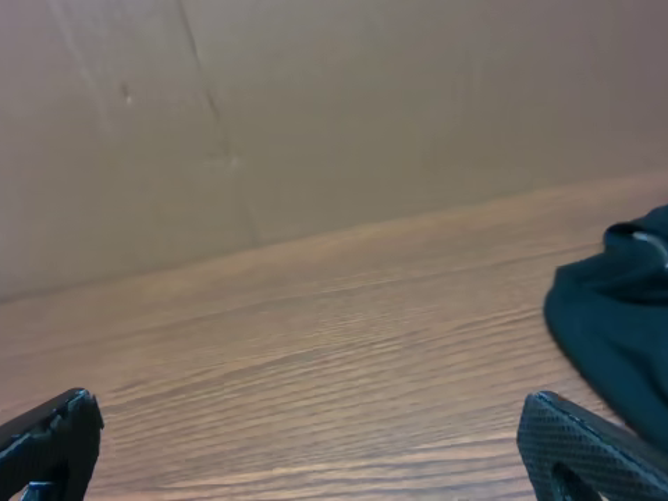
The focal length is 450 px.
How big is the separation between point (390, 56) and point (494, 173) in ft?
0.667

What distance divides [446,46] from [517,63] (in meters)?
0.088

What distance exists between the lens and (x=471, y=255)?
0.506m

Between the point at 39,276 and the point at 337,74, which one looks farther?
the point at 39,276

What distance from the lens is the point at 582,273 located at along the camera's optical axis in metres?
0.404

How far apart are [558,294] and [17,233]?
2.290 feet

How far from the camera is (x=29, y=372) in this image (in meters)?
0.483

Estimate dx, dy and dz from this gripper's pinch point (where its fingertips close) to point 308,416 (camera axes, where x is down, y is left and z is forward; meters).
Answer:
(0.092, 0.014, 0.249)

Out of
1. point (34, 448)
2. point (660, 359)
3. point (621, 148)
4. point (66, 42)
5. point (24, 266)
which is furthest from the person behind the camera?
point (24, 266)

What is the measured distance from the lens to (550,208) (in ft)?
1.863

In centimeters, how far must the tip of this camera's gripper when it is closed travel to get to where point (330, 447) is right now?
24.2

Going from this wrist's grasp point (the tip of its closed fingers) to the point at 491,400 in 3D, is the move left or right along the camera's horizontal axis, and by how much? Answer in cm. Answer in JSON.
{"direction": "right", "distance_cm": 11.6}

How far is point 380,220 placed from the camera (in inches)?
24.75

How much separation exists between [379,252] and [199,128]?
27.7cm

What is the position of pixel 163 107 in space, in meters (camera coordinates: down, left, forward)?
(-0.180, 0.215, 0.556)

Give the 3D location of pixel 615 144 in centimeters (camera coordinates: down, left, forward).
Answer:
(-13.5, -35.7, 58.8)

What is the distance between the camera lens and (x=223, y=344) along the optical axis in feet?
1.487

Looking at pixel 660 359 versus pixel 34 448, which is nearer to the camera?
pixel 34 448

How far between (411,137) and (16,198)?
549 millimetres

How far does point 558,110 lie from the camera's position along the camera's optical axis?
0.570 m

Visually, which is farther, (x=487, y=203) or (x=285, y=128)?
(x=487, y=203)

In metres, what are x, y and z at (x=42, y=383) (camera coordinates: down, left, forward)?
(0.140, 0.308, 0.458)

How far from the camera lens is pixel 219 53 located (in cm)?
52.9

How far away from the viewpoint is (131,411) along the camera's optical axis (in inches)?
15.34

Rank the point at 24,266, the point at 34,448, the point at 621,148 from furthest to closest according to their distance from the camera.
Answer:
the point at 24,266 → the point at 621,148 → the point at 34,448

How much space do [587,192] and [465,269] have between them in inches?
8.80

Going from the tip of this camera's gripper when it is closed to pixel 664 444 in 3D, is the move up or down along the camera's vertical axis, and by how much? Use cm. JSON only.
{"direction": "down", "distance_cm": 7.6}
